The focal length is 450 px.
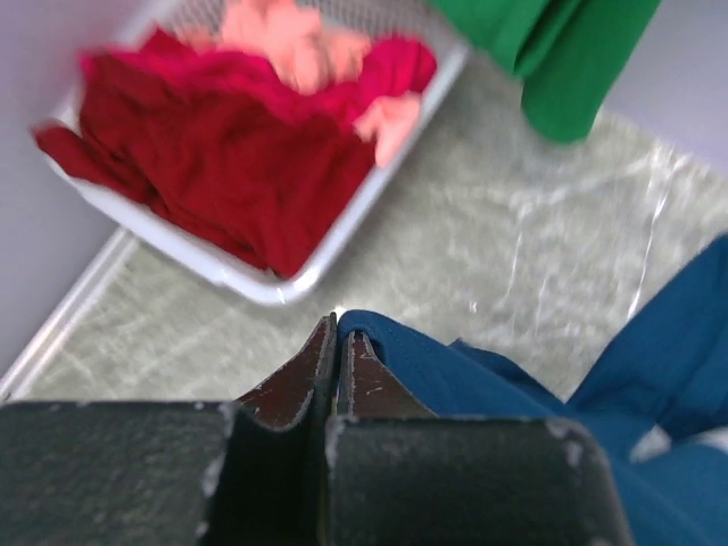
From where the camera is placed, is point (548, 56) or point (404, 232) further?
point (404, 232)

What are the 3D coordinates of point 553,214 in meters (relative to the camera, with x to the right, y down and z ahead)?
(0.200, -0.064, 0.465)

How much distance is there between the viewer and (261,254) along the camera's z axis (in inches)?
14.85

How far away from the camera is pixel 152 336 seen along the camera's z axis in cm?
43.4

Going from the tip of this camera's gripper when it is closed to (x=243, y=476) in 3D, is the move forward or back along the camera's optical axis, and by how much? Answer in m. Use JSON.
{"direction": "back", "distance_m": 0.107}

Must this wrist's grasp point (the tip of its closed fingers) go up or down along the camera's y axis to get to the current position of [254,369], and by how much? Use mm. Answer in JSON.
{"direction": "down", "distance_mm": 72}

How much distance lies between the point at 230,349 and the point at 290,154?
0.195 meters

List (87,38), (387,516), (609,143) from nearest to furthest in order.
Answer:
(387,516), (87,38), (609,143)

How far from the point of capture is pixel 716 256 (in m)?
0.436

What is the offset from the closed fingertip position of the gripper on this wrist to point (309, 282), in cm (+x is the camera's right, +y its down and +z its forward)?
(-3.4, -1.2, 19.0)

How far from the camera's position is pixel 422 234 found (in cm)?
45.9

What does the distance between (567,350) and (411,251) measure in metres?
0.181

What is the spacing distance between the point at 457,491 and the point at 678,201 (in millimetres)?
558

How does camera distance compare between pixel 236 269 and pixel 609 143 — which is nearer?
pixel 236 269

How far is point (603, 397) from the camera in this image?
0.387m

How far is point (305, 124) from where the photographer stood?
400 mm

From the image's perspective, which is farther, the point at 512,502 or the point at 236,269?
the point at 236,269

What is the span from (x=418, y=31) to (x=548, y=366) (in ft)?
1.169

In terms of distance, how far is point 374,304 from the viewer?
0.443 m

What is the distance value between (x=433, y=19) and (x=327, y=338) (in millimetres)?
411

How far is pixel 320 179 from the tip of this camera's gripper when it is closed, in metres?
0.234

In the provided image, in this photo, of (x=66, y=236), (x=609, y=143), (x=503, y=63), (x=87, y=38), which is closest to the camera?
(x=503, y=63)

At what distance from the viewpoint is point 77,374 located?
42.5cm

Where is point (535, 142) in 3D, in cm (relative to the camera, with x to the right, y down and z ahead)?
(18.8, -14.5, 48.3)

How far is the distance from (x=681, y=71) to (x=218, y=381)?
0.527m

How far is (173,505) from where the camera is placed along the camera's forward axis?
3.0 cm

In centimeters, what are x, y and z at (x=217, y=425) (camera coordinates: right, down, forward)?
(-1.1, 1.2, 3.5)
